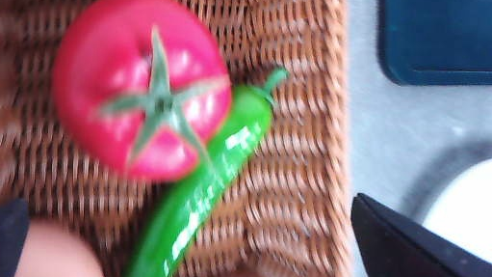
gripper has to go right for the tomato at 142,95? Nope.
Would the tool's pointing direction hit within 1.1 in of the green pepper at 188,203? Nope.
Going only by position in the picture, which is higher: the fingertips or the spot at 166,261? The fingertips.
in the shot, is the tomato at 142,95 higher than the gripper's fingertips Yep.
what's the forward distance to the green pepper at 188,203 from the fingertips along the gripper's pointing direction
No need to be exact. Approx. 3 in.
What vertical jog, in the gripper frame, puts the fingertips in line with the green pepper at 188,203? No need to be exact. 2 in down.
